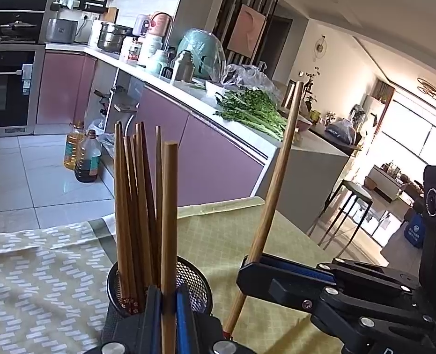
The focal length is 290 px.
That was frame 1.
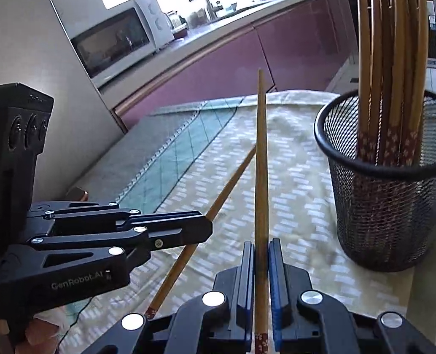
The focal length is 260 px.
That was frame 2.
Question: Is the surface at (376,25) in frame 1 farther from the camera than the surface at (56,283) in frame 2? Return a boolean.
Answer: true

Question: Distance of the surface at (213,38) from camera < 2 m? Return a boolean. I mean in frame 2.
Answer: true

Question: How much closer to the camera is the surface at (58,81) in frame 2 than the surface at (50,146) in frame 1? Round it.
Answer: 1.5 m

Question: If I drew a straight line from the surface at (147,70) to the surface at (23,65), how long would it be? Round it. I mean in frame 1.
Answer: 1.1 m

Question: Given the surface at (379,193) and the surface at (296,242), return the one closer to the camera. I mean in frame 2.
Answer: the surface at (379,193)

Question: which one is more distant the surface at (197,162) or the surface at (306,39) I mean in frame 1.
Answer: the surface at (306,39)

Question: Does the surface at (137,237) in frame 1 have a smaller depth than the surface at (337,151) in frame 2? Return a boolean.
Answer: false

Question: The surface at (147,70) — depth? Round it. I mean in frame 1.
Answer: 1.4 m

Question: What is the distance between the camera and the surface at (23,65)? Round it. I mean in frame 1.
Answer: 1.7 m

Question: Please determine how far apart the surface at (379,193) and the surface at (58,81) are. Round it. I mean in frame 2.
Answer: 0.6 m

